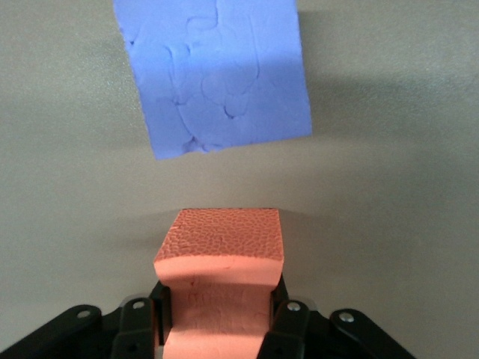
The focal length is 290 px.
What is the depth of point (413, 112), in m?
0.159
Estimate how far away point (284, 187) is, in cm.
17.5
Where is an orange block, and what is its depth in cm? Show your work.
Position in the image: (220, 258)
Edge pixels: (163, 283), (277, 283)
Size in pixels = 277 - 163 = 114 px
Physical size ≈ 5.2 cm
Distance from the camera = focal length · physical size / size in pixels = 290 · 5.2 / 114 = 13.2 cm
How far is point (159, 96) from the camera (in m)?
0.105
